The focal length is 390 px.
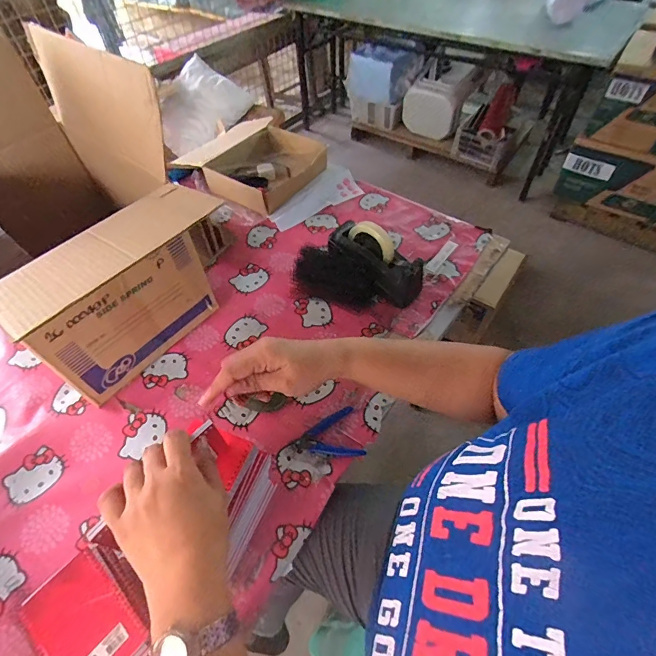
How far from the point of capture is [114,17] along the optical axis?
1.584 m

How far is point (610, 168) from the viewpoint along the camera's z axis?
166.4 cm

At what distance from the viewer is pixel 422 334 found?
755mm

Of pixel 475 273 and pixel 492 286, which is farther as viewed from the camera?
pixel 492 286

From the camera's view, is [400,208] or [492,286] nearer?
[400,208]

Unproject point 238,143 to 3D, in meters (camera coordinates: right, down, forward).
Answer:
(-0.250, -0.514, 1.084)

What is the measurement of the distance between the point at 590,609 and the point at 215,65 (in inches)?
96.91

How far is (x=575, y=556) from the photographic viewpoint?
213mm

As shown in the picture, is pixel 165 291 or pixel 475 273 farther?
pixel 475 273

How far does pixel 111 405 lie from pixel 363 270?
527 mm

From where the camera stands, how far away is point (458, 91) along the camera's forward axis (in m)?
2.141

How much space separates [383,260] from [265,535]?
0.520m

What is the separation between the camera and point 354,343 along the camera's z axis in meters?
0.437

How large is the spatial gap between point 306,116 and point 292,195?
1.929 metres

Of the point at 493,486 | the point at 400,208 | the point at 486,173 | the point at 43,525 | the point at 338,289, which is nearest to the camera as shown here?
the point at 493,486

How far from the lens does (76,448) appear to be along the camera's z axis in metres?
0.633

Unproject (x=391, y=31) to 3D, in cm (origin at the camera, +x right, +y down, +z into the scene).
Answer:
(30.2, -141.9, 186.7)

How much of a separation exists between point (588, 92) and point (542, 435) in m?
2.297

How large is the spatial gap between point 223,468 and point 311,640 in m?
0.915

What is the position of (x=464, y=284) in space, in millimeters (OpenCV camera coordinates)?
(292, -92, 834)

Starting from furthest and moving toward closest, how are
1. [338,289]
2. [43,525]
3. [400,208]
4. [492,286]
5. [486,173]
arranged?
1. [486,173]
2. [492,286]
3. [400,208]
4. [338,289]
5. [43,525]

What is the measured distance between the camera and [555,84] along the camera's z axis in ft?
6.143

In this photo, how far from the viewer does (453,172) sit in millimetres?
2315
